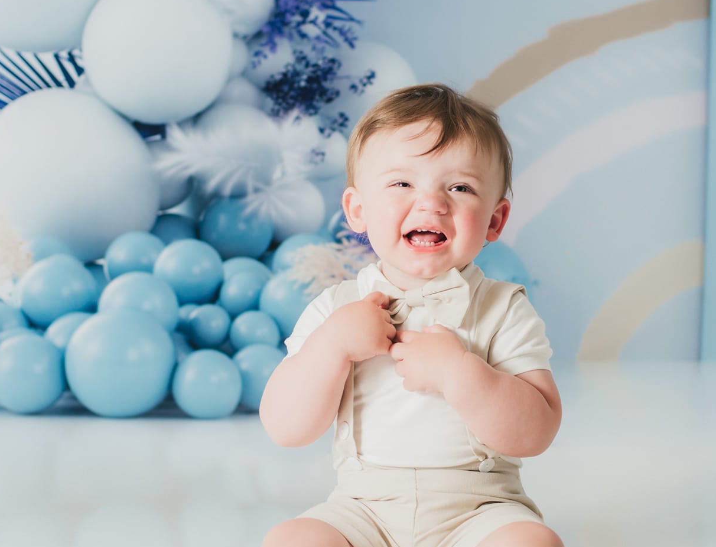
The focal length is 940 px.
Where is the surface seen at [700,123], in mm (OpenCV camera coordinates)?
(1142, -501, 3119)

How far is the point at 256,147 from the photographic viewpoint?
2224mm

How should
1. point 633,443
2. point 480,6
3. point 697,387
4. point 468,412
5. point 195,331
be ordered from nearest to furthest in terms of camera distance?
1. point 468,412
2. point 633,443
3. point 195,331
4. point 697,387
5. point 480,6

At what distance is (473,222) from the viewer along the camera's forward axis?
3.08 feet

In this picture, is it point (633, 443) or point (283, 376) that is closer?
point (283, 376)

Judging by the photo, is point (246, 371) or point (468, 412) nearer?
point (468, 412)

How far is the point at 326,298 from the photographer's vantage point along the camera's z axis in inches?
40.6

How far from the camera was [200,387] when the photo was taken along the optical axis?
6.01 ft

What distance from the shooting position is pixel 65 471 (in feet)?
4.78

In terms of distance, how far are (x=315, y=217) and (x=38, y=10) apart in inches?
32.2

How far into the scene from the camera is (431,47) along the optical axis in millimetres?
3049

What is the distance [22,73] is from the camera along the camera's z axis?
2.55 metres

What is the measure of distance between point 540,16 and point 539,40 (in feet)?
0.26

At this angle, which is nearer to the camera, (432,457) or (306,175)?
(432,457)

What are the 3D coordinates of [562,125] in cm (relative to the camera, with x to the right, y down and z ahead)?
(67, -48, 307)

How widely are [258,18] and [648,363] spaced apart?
1655 mm

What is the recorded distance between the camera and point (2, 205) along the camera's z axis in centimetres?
225

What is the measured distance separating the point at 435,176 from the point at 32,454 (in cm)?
98

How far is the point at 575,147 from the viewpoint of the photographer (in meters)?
3.08

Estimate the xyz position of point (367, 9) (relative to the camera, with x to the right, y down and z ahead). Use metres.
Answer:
(0.03, -0.84, 2.99)

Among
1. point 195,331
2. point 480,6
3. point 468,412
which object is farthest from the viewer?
point 480,6

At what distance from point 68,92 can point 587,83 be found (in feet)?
5.43

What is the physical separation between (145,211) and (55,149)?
9.8 inches
